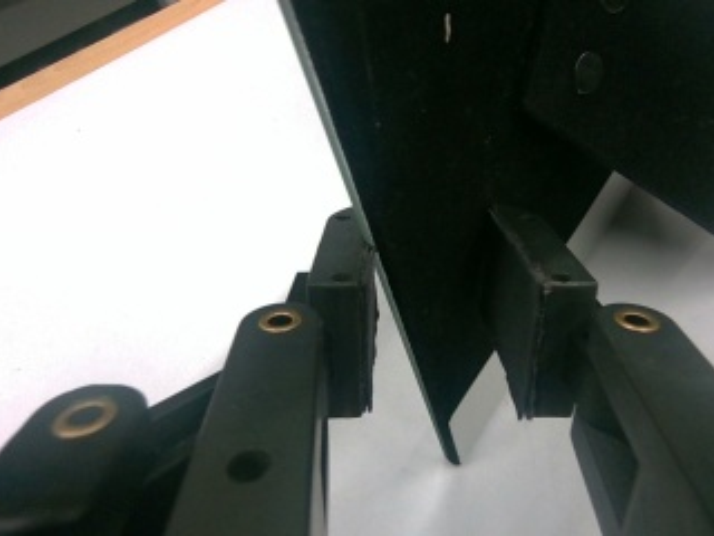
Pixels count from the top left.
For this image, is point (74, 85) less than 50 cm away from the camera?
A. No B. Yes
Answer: B
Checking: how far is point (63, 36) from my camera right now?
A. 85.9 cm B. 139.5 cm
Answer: B
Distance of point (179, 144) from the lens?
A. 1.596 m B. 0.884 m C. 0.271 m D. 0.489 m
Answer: C
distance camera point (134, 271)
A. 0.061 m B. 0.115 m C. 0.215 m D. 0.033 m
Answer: C
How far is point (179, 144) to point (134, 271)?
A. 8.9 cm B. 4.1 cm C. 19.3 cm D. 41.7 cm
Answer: A
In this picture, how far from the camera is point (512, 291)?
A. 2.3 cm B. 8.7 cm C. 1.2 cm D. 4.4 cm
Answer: B
